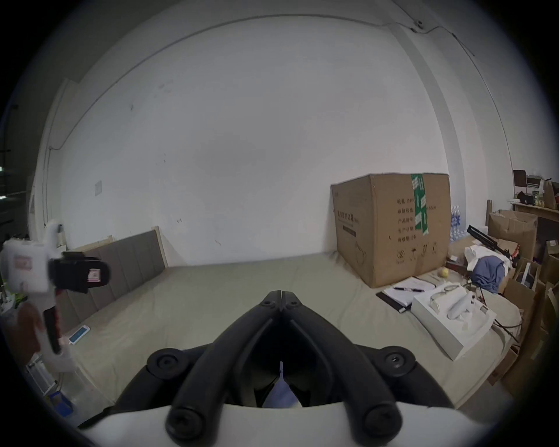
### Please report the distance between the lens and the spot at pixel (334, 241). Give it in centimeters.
124.1 cm

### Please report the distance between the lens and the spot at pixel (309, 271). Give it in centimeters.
93.7 cm

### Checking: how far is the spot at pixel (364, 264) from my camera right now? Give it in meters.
0.723 m

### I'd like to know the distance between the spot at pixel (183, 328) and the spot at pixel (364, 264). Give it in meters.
0.848 m

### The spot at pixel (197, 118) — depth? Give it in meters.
1.114 m

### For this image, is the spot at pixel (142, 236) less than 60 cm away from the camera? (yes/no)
no

